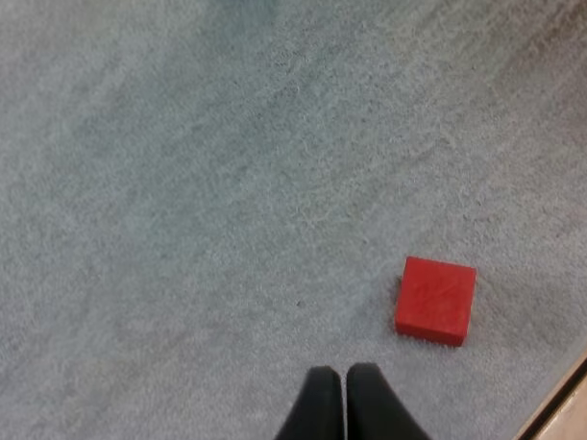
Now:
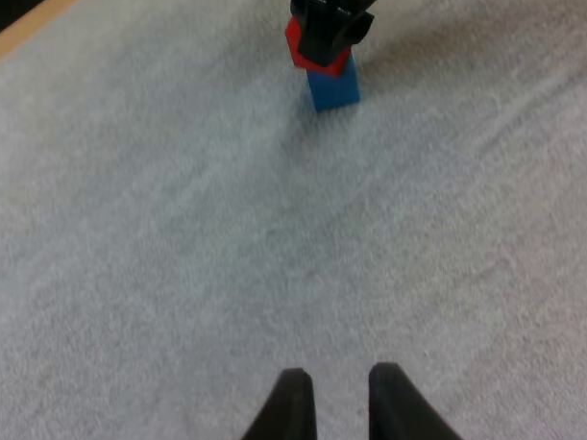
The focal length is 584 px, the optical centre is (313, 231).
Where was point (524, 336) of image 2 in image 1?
[464, 215]
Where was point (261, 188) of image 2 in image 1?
[183, 81]
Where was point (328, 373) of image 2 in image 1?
[265, 268]
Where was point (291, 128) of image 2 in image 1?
[212, 12]
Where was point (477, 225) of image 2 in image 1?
[416, 105]
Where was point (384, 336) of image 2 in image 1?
[323, 227]
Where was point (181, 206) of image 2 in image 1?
[95, 105]
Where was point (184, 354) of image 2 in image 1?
[112, 262]
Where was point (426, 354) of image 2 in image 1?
[366, 242]
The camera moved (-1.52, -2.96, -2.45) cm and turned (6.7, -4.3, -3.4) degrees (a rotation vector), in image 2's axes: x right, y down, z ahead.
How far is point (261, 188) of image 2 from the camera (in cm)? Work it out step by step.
Same point in image 1: (183, 81)
Lens distortion: small
With the camera's turn undone = (183, 81) rotated by (-6.7, 4.3, 3.4) degrees = (238, 148)
Shift in y = 148 - 188 = -40 px
Pixels from centre = 148 - 231 = -83 px
Depth = (focal length * move down - pixels from centre * move ahead) / shift = (584 * (-2.96) - (-83) * (-2.45)) / (-40) = (-1728.64 - 203.35) / (-40) = -1931.99 / (-40) = 48.3 cm
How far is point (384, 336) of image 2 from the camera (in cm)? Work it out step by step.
Same point in image 1: (323, 227)
Lens distortion: small
With the camera's turn undone = (323, 227) rotated by (-6.7, 4.3, 3.4) degrees = (365, 298)
Shift in y = 298 - 336 = -38 px
Pixels from centre = 298 - 231 = 67 px
Depth = (focal length * move down - pixels from centre * move ahead) / shift = (584 * (-2.96) - 67 * (-2.45)) / (-38) = (-1728.64 - (-164.15)) / (-38) = -1564.49 / (-38) = 41.2 cm
